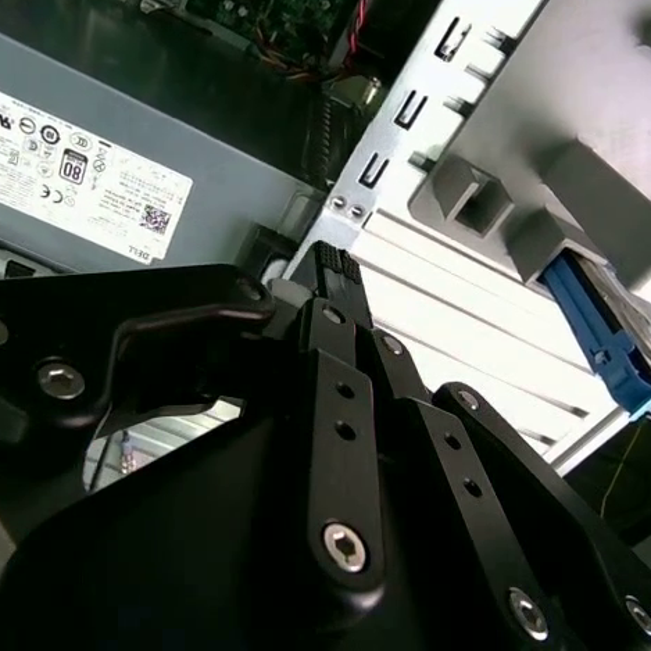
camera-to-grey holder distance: 12.2 inches
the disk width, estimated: 0.8 inches
